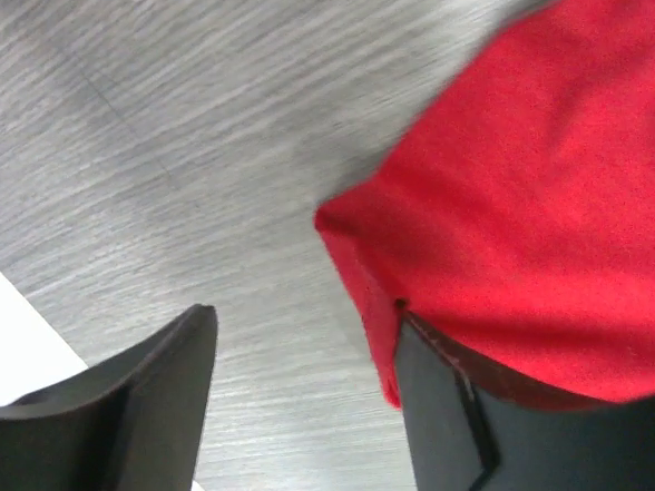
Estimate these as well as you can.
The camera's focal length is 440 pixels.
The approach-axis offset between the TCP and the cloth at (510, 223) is 2 centimetres.
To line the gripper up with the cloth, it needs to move 7 centimetres right.
